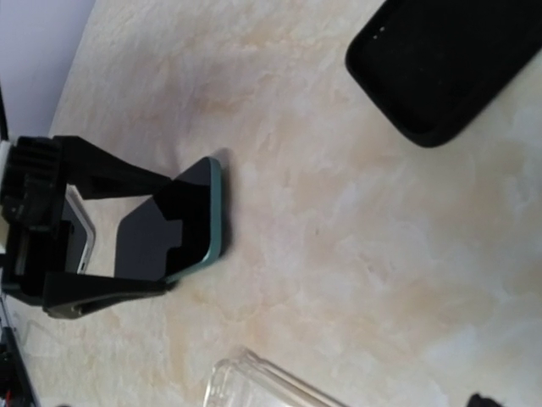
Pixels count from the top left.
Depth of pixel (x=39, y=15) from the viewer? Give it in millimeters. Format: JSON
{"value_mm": 657}
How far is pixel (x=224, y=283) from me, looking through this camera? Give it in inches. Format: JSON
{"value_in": 10.0}
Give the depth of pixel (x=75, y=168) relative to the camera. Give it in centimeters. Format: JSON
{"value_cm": 28.3}
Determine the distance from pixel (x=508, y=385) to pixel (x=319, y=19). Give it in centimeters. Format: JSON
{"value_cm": 21.2}
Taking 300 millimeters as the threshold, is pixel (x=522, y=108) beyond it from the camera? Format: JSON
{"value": false}
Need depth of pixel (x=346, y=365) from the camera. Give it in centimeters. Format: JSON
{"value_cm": 18.1}
